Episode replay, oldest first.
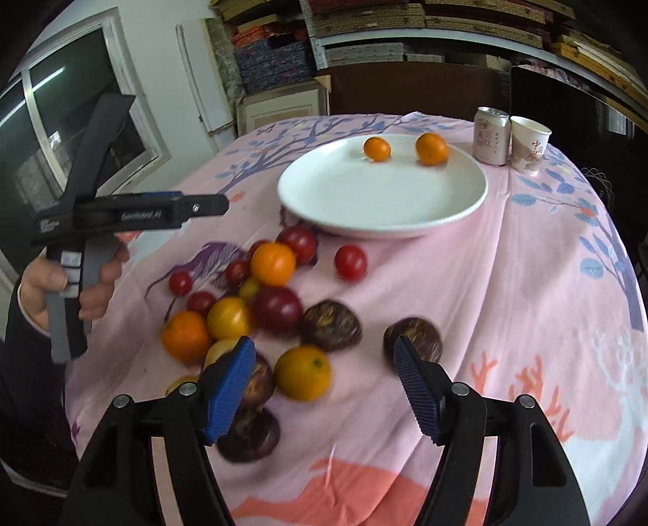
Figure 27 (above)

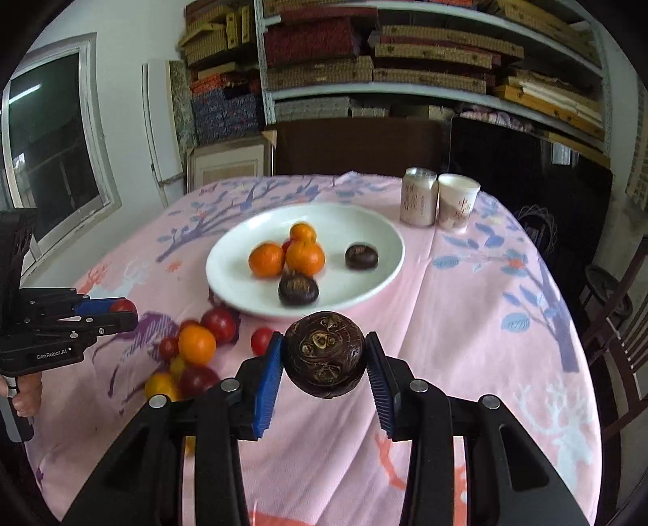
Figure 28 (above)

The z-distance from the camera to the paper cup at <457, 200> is 34 cm.
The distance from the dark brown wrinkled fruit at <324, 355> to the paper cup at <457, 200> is 34 cm.
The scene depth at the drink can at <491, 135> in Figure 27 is 27 cm.
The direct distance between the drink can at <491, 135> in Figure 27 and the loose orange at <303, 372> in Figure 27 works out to 40 cm.
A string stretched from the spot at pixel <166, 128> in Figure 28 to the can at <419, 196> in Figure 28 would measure 156 cm.
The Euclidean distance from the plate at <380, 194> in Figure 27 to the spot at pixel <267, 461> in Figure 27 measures 29 cm.
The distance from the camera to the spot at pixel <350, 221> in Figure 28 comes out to 39 cm.
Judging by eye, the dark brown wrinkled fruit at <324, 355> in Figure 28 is 11 cm from the camera.
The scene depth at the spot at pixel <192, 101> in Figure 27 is 103 cm.
